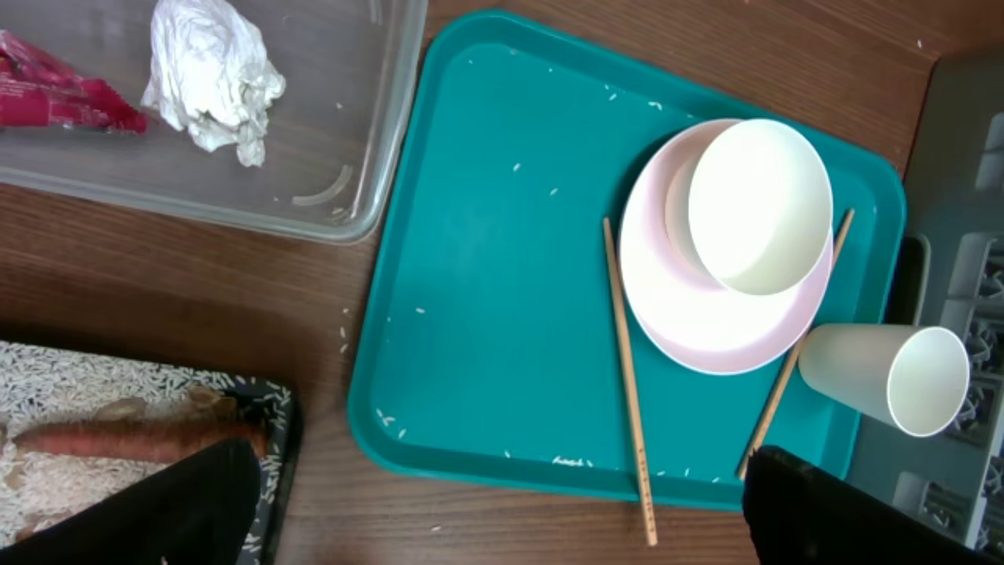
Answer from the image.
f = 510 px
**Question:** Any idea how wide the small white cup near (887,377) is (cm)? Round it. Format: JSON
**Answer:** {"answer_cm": 7}

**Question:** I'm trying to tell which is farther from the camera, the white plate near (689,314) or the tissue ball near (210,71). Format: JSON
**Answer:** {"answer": "white plate"}

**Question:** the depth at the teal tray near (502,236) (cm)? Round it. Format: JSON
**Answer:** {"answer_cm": 35}

